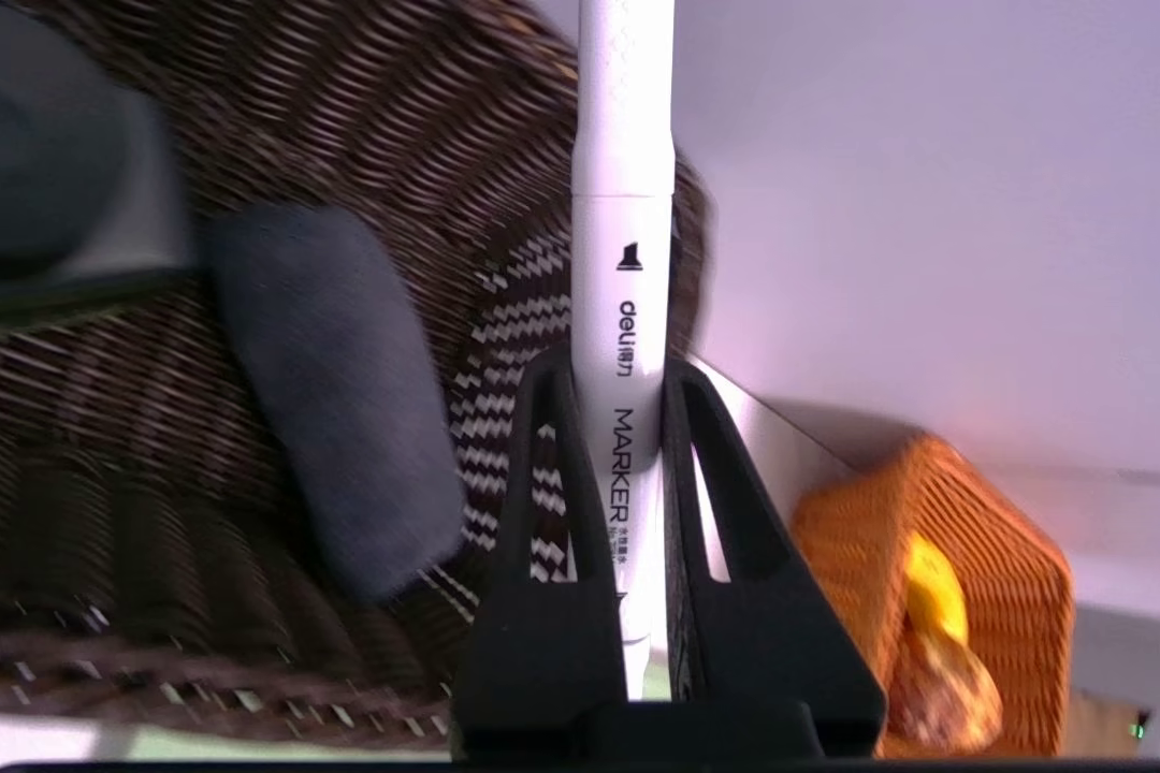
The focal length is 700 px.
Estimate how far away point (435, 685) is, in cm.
18.7
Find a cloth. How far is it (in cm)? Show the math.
Pixel: (324, 331)
Edge pixels: (269, 204), (427, 567)
Span in pixels = sqrt((427 - 269)^2 + (567 - 204)^2) = 396 px
True span ≈ 12.0 cm
Depth = focal length * true span / span in pixels = 700 * 12.0 / 396 = 21.2 cm
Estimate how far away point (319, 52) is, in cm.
21.5
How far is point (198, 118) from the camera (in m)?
0.232
